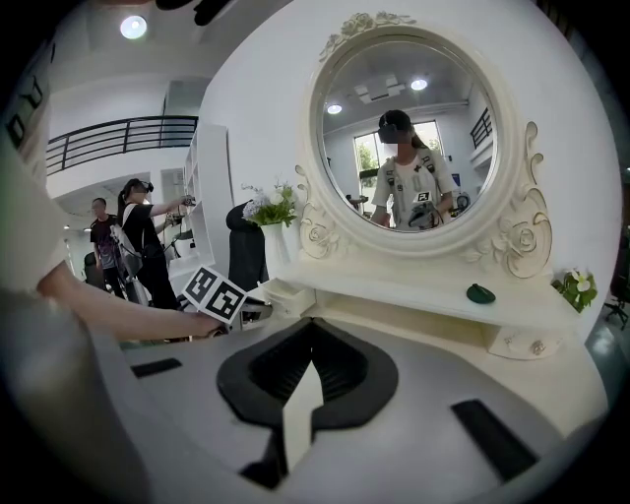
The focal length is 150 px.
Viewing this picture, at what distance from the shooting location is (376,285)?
0.985 feet

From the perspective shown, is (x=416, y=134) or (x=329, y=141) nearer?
(x=416, y=134)

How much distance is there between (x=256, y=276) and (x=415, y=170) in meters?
0.755

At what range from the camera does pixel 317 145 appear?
0.381m

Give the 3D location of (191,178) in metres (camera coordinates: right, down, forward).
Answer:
(-1.235, -0.693, 1.150)

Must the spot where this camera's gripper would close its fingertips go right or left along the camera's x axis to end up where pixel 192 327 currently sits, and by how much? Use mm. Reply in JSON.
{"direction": "left", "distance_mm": 208}

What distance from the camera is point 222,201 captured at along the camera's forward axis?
1040mm

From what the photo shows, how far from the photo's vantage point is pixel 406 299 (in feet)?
0.786

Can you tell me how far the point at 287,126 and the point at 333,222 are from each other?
1.335 feet

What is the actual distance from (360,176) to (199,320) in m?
0.472

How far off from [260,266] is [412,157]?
28.26 inches

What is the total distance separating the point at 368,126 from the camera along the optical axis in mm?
302

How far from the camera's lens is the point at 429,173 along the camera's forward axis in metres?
0.253

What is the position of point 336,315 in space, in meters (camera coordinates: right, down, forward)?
(0.052, 0.169, 0.351)

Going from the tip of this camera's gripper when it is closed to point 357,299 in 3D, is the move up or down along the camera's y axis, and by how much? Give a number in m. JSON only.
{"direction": "down", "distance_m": 0.088}

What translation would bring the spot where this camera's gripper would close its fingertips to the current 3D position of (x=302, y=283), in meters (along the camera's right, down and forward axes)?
(-0.024, 0.035, 0.251)

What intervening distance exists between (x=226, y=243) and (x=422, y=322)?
1.256 meters

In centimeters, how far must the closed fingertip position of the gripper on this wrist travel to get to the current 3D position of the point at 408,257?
28.5

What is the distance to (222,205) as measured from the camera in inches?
41.05

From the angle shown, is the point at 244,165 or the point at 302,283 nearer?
the point at 302,283

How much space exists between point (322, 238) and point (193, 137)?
154.0 centimetres

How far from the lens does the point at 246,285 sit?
786mm

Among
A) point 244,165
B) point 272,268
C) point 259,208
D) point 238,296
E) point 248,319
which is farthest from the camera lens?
point 244,165

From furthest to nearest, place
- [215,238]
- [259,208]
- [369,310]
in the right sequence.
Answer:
[215,238] > [259,208] > [369,310]

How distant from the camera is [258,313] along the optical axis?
0.288m

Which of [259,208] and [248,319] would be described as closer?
[248,319]

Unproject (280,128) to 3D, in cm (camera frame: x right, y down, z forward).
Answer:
(-13.8, -46.7, 48.1)
